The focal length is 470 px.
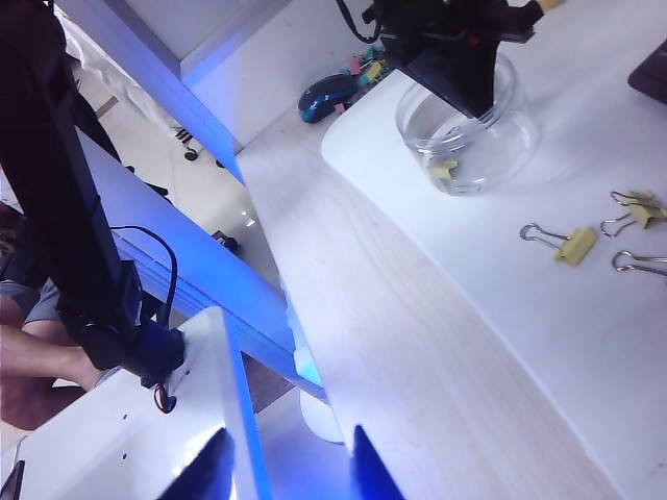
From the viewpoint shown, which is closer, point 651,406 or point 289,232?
point 651,406

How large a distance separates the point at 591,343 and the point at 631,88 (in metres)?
0.21

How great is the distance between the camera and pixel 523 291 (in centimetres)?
32.5

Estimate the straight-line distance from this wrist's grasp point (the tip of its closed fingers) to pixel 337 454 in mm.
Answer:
1285

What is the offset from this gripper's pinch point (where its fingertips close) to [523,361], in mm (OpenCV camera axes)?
(125, 34, 204)

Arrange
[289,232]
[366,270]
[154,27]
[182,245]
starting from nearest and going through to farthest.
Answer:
[366,270] < [289,232] < [154,27] < [182,245]

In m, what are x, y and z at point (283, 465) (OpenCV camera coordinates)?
(-0.158, 0.617, 1.355)

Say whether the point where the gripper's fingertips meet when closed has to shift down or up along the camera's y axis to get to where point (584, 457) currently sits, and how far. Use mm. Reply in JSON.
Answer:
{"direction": "down", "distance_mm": 96}

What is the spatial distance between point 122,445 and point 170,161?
2707 mm

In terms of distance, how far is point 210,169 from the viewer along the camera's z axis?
2.64 meters

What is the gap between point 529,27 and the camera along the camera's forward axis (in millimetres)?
267

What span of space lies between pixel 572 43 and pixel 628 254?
236 millimetres

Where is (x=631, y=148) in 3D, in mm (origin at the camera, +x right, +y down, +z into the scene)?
(208, -72, 340)

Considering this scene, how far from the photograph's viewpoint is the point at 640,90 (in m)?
0.35

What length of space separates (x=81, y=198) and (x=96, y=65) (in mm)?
2301

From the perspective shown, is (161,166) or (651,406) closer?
(651,406)

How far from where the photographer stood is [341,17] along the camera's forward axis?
28.78 inches

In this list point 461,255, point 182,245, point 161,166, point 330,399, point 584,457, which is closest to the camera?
point 584,457

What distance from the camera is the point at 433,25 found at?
30.5cm

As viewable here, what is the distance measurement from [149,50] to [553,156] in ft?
1.86

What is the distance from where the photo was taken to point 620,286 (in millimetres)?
292

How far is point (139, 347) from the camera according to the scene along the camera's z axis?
20.17 inches

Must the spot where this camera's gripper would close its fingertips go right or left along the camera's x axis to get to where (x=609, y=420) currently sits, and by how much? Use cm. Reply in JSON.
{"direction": "right", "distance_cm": 15.5}

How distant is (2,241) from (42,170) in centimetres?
132.3

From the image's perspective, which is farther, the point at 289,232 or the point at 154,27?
the point at 154,27

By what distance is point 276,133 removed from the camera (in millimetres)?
778

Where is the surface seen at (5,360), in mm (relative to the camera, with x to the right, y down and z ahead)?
(-767, 259, 1091)
